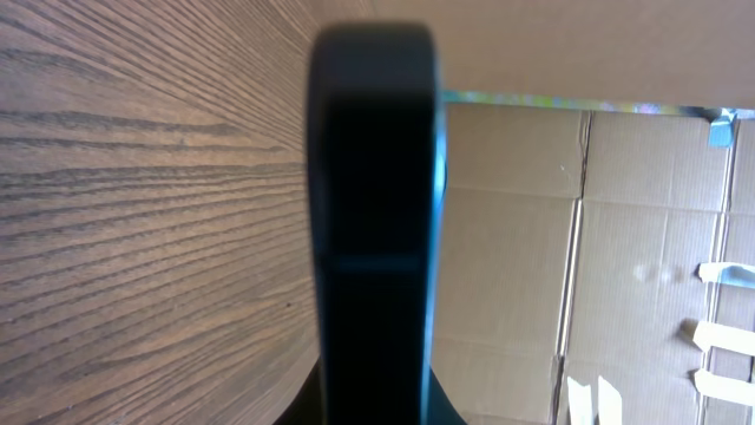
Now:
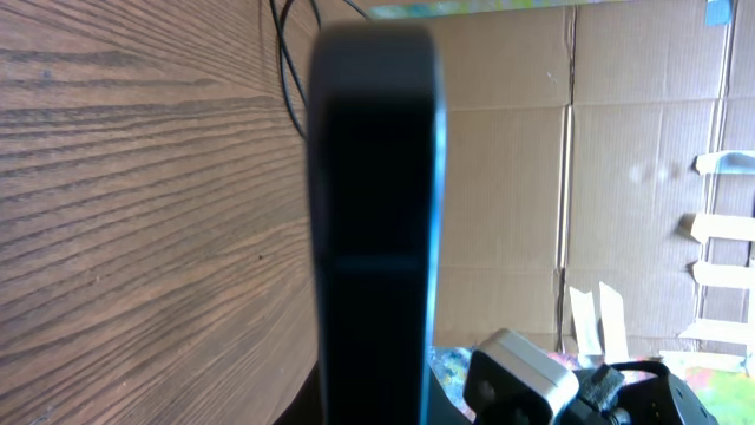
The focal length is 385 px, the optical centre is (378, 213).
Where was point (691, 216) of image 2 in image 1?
[693, 322]
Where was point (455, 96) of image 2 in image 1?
[474, 175]
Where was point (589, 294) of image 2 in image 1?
[587, 387]
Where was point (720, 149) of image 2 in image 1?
[722, 260]
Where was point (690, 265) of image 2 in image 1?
[692, 372]
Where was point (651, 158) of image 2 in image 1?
[655, 259]
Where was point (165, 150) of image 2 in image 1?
[240, 203]
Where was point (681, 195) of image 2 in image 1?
[683, 299]
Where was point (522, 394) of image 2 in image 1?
out of view
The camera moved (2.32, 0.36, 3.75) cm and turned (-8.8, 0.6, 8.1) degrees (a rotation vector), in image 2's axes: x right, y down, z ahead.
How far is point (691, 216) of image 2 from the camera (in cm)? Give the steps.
Match in image 1: (693, 322)
Lens distortion: small
With the camera's turn undone = (693, 322) rotated by (8.8, -0.6, -8.1) degrees = (687, 217)
Shift in x = 687 − 691 = -4 px, too small to triangulate
Depth by eye ≈ 87.4 cm
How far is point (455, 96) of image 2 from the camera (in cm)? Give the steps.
Match in image 1: (474, 175)
Lens distortion: small
With the camera's turn undone = (474, 175) rotated by (8.8, -0.6, -8.1) degrees = (462, 101)
Shift in x = 462 − 455 = 7 px, too small to triangulate
Depth by eye ≈ 90.6 cm
